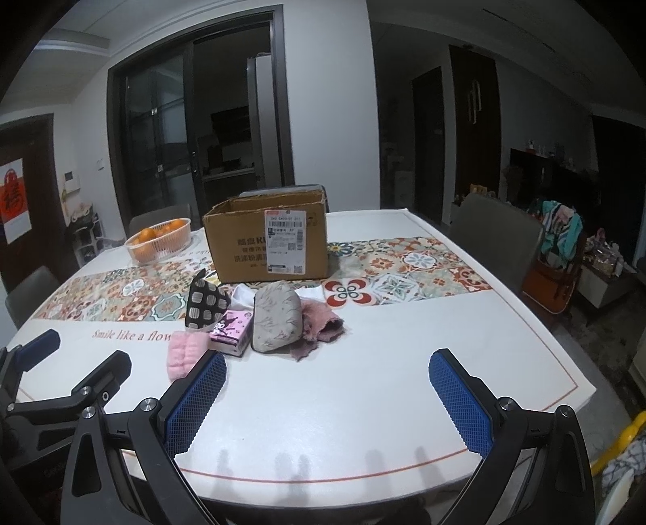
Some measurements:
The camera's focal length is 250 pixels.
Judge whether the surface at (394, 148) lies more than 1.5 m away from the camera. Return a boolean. true
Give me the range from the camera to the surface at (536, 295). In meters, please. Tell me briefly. Somewhere near 1.07 m.
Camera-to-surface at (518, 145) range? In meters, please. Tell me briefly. It's roughly 2.00 m from the lens.
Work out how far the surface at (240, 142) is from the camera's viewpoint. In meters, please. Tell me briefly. 3.15 m.
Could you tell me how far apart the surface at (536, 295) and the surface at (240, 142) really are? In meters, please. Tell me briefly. ~3.89 m
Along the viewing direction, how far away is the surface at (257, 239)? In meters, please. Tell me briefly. The depth is 0.43 m.
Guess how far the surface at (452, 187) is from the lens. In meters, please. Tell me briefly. That's 2.37 m.
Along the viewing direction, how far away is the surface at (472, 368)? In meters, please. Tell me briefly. 0.26 m or so.
